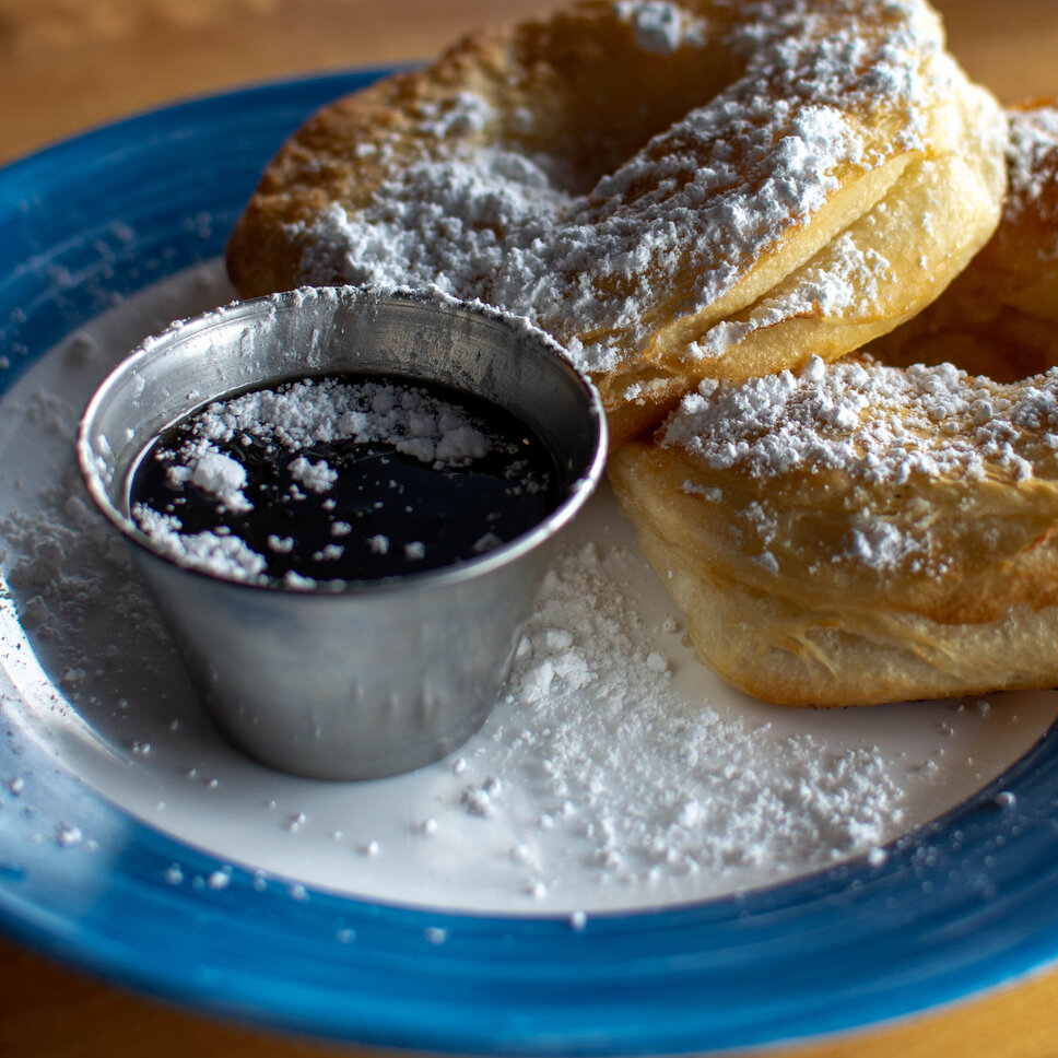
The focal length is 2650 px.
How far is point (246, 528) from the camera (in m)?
0.318
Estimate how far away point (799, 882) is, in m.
0.303
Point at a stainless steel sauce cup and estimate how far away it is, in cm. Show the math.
Location: (372, 631)
Opposite edges: (337, 287), (356, 776)
Size in the image = sqrt((356 - 337)^2 + (776 - 287)^2) = 489 px
Real size: about 5.8 cm
Distance from the camera = focal length * real size / size in the image = 2650 * 5.8 / 489 = 31.4 cm
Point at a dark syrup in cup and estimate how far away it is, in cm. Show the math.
Location: (341, 481)
Opposite edges: (128, 493), (557, 469)
Size in the image = sqrt((557 - 128)^2 + (493 - 469)^2) = 430 px
Real size: about 5.3 cm
Distance from the camera = focal length * real size / size in the image = 2650 * 5.3 / 430 = 32.7 cm
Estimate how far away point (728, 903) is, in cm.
30.0
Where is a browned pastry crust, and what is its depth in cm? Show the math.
Location: (659, 172)
Opposite edges: (241, 219), (1001, 142)
Size in the image = sqrt((1001 - 241)^2 + (219 - 142)^2) = 764 px
Real size: about 10.4 cm
Distance from the camera = focal length * real size / size in the image = 2650 * 10.4 / 764 = 36.1 cm
